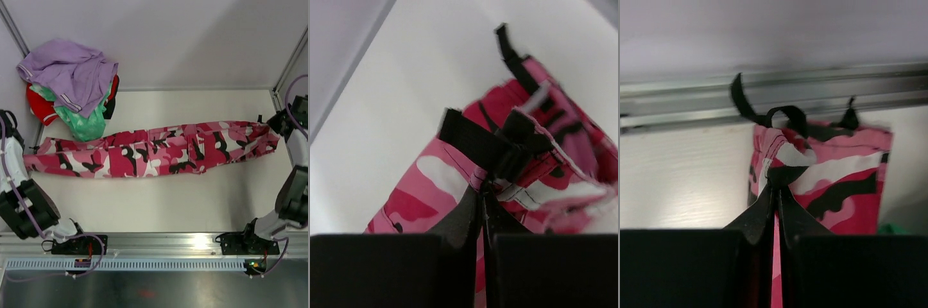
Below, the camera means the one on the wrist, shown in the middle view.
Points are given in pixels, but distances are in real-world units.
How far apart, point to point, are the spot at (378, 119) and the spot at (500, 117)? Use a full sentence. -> The distance separating the spot at (378, 119) and the spot at (500, 117) is roughly 24.0 cm.
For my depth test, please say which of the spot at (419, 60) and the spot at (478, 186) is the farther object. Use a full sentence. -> As for the spot at (419, 60) and the spot at (478, 186), the farther away is the spot at (419, 60).
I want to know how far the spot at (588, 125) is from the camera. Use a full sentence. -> The camera sees the spot at (588, 125) at a depth of 23.7 cm.
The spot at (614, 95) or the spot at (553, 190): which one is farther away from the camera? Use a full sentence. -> Ranking the spot at (614, 95) and the spot at (553, 190) by depth, the farther comes out as the spot at (614, 95).
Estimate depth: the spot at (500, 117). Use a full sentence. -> From the lens, the spot at (500, 117) is about 26.8 cm away.
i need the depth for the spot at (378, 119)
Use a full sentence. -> The picture puts the spot at (378, 119) at a depth of 42.6 cm.
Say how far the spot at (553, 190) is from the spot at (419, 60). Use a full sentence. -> Taking depth into account, the spot at (553, 190) and the spot at (419, 60) are 28.5 cm apart.
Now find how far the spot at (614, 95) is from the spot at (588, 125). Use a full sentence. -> The distance of the spot at (588, 125) from the spot at (614, 95) is about 3.9 cm.
